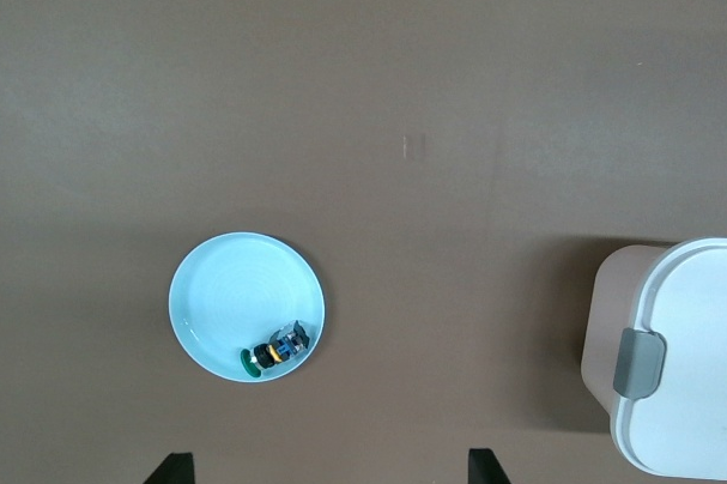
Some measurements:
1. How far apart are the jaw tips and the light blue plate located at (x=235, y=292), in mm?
approximately 435 mm
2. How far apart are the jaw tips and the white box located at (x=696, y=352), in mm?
approximately 390 mm
